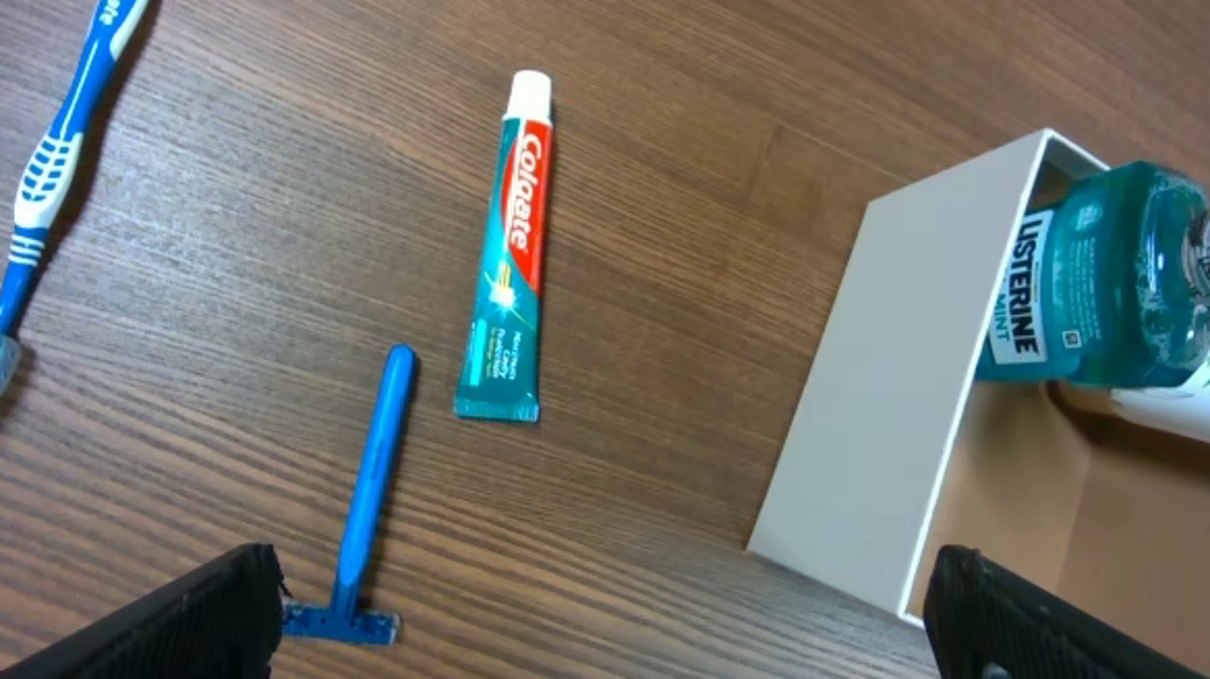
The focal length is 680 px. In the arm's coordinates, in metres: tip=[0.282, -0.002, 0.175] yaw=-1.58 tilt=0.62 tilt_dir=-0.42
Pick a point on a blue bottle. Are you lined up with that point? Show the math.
Blue bottle: pixel (1134, 266)
Where the gripper would land if lowered vertically: (477, 471)
Offset right in the picture ≈ 0.190 m
Offset up in the picture ≈ 0.071 m
Picture right, in the arm's axes = (cos(yaw), sin(yaw)) = (cos(-1.58), sin(-1.58)) = (-0.009, -1.000)
Picture up, in the arm's axes = (-sin(yaw), cos(yaw)) = (1.000, -0.009)
Move = offset right * picture right + offset up * picture up = 0.190 * (-0.009, -1.000) + 0.071 * (1.000, -0.009) = (0.069, -0.191) m
Goal = tip + move = (0.282, -0.002) + (0.069, -0.191) = (0.351, -0.193) m
Length of the move = sqrt(0.069^2 + (-0.191)^2) = 0.203 m
Lined up (within 0.02 m)? 0.203 >= 0.02, so no
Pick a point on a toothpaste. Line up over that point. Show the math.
Toothpaste: pixel (498, 377)
Where the gripper would land if lowered vertically: (477, 471)
Offset right in the picture ≈ 0.006 m
Offset up in the picture ≈ 0.038 m
Picture right, in the arm's axes = (cos(yaw), sin(yaw)) = (cos(-1.58), sin(-1.58)) = (-0.009, -1.000)
Picture up, in the arm's axes = (-sin(yaw), cos(yaw)) = (1.000, -0.009)
Move = offset right * picture right + offset up * picture up = 0.006 * (-0.009, -1.000) + 0.038 * (1.000, -0.009) = (0.038, -0.006) m
Goal = tip + move = (0.282, -0.002) + (0.038, -0.006) = (0.320, -0.008) m
Length of the move = sqrt(0.038^2 + (-0.006)^2) = 0.038 m
Lined up already (within 0.02 m)? 0.038 >= 0.02, so no
